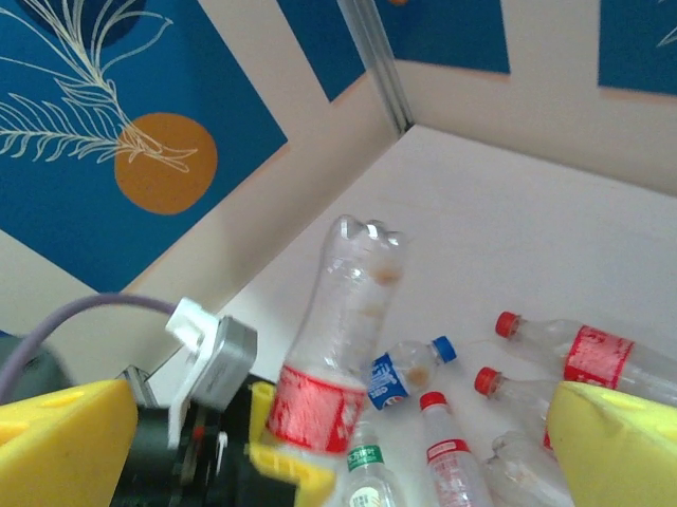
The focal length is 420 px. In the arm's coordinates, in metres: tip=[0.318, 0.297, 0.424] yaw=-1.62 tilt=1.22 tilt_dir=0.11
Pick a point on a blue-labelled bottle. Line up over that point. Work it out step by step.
Blue-labelled bottle: pixel (403, 372)
Going straight down, the gripper lands: below the image
Error right in the image ≈ -0.074 m
Error up in the image ≈ 0.175 m
Image right, in the arm's axes = (cos(yaw), sin(yaw)) = (cos(-1.62), sin(-1.62)) = (-0.049, -0.999)
Image up, in the arm's axes = (-sin(yaw), cos(yaw)) = (0.999, -0.049)
Move = error right × image right + error up × image up = -0.074 × (-0.049, -0.999) + 0.175 × (0.999, -0.049) = (0.178, 0.065) m
Goal = tip + move = (0.318, 0.297) + (0.178, 0.065) = (0.496, 0.362) m
Length of the move = √(0.178² + 0.065²) = 0.189 m
Already lined up (within 0.02 m)? 0.189 ≥ 0.02, so no
